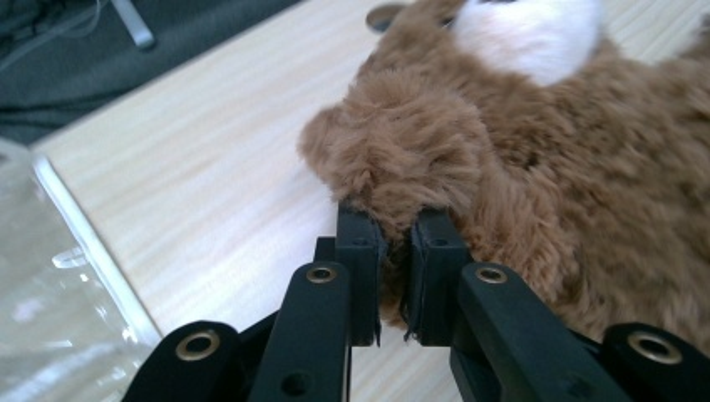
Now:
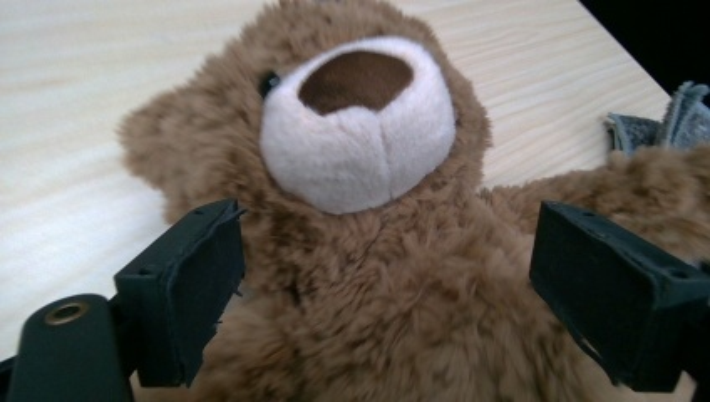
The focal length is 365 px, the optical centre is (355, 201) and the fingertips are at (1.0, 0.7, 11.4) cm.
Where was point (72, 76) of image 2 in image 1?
[216, 155]
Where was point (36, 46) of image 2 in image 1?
[183, 143]
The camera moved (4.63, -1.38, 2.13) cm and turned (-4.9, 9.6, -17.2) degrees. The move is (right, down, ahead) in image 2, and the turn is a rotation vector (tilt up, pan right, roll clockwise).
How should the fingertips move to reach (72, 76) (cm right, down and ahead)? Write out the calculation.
Same point in image 1: (216, 155)
Lens distortion: small
With the camera's turn undone = (216, 155) rotated by (4.9, -9.6, 17.2) degrees = (165, 65)
Disparity in x = 165 - 72 = 93 px
Pixels from centre = 165 - 355 = -190 px
Depth = (focal length * move right - pixels from centre * move ahead) / disparity = (365 * 4.63 - (-190) * 2.13) / 93 = (1689.95 - (-404.7)) / 93 = 2094.65 / 93 = 22.5 cm
Right of the camera ~ -17.6 cm
Down from the camera ~ -7.8 cm
Offset = (right, down, depth) - fingertips = (-17.6, -7.8, 22.5) - (1.0, 0.7, 11.4) = (-18.6, -8.5, 11.1) cm
Would closing now pinch that exact spot? no
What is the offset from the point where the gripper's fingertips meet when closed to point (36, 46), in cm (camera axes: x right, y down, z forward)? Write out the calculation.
Same point in image 1: (183, 143)
Lens distortion: small
With the camera's turn undone = (183, 143) rotated by (4.9, -9.6, 17.2) degrees = (131, 39)
Disparity in x = 131 - 36 = 95 px
Pixels from centre = 131 - 355 = -224 px
Depth = (focal length * move right - pixels from centre * move ahead) / disparity = (365 * 4.63 - (-224) * 2.13) / 95 = (1689.95 - (-477.12)) / 95 = 2167.07 / 95 = 22.8 cm
Right of the camera ~ -20.1 cm
Down from the camera ~ -9.8 cm
Offset = (right, down, depth) - fingertips = (-20.1, -9.8, 22.8) - (1.0, 0.7, 11.4) = (-21.1, -10.5, 11.4) cm
Would closing now pinch that exact spot? no
